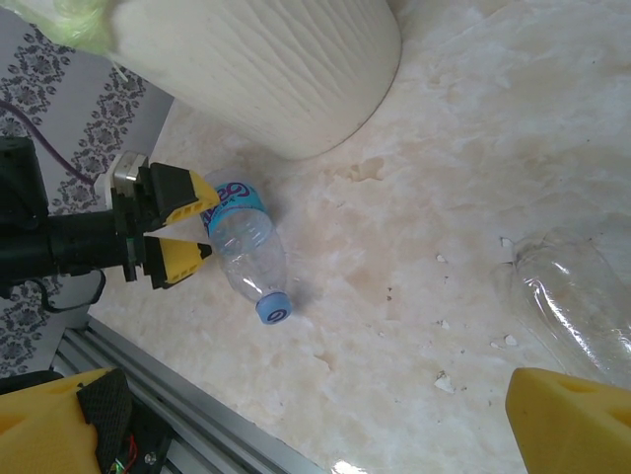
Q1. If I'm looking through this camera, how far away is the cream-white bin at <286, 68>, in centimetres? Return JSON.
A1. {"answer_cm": 33.5}

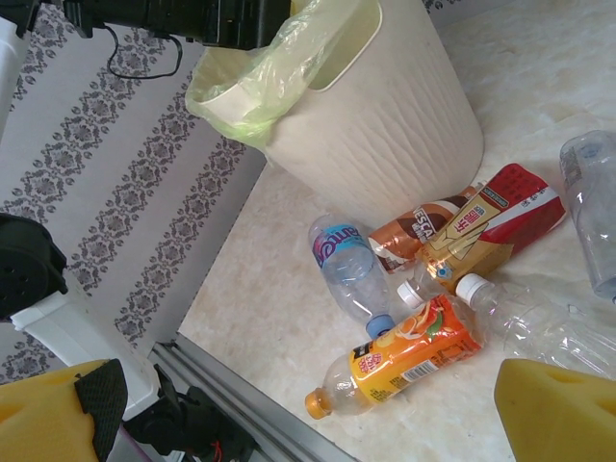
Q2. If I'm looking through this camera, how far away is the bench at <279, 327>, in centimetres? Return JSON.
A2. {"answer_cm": 58.8}

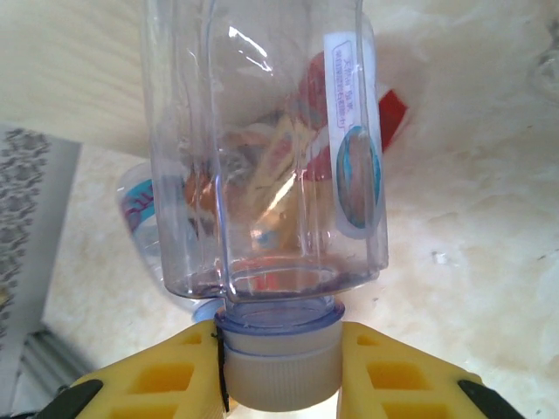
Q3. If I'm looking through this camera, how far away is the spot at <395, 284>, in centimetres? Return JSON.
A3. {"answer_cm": 23.3}

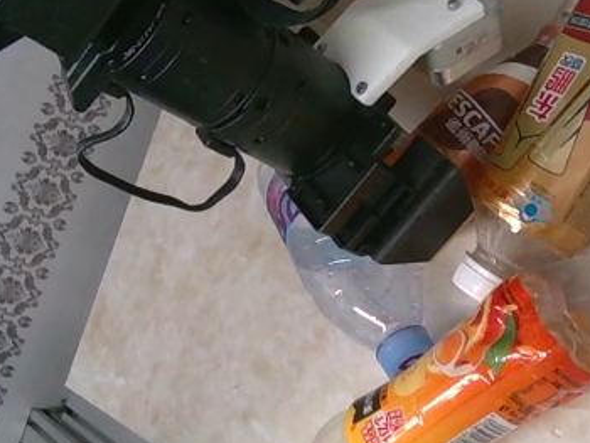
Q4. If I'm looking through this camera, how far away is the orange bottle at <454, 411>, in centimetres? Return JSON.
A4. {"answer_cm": 29.8}

